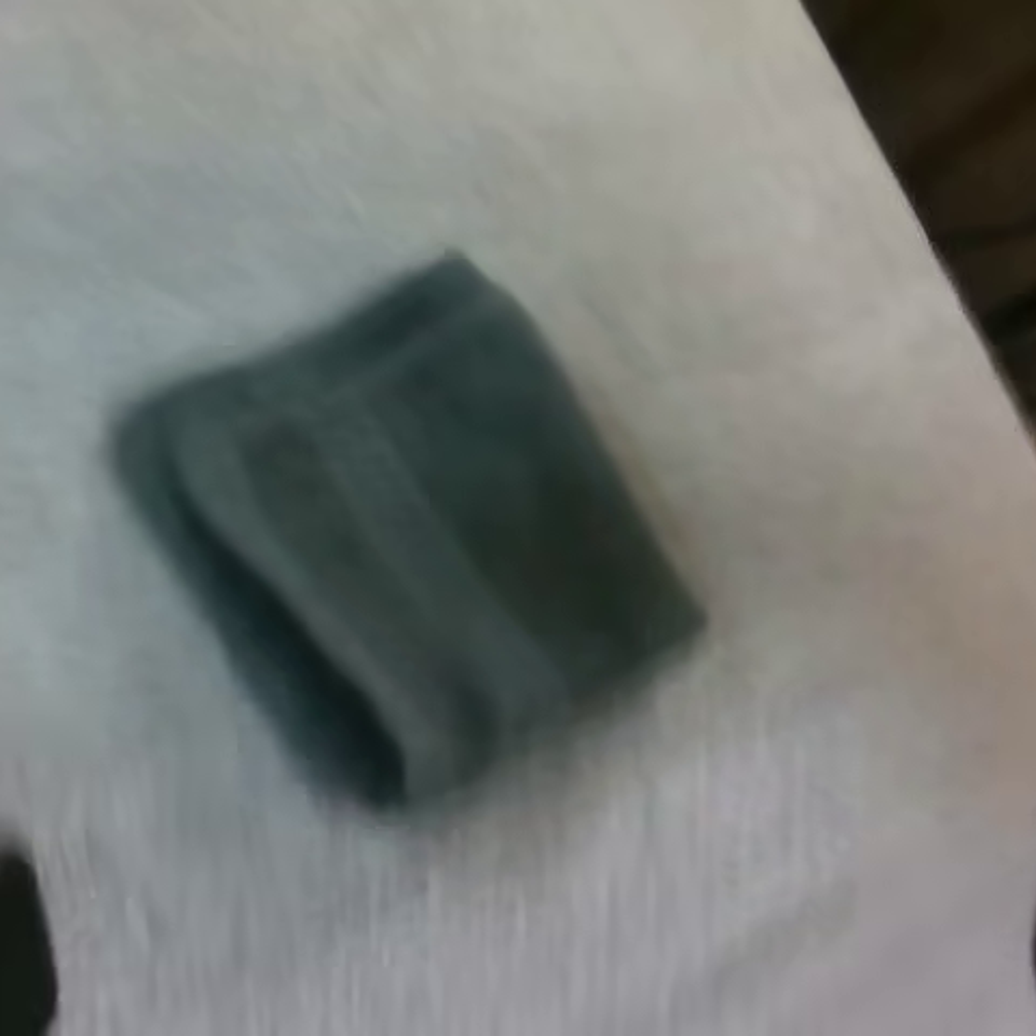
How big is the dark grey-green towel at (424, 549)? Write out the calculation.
Real size: about 13.9 cm
Edge pixels: (303, 338), (532, 737)
Apparent size = sqrt((532 - 303)^2 + (737 - 338)^2) = 460 px
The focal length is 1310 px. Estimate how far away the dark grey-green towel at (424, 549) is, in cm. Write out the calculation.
Depth = focal length * real size / apparent size = 1310 * 13.9 / 460 = 39.6 cm
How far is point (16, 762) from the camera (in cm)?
31.1
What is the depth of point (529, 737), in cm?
39.2
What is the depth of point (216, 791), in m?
0.335
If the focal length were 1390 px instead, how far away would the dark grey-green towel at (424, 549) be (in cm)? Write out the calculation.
Depth = focal length * real size / apparent size = 1390 * 13.9 / 460 = 42.0 cm
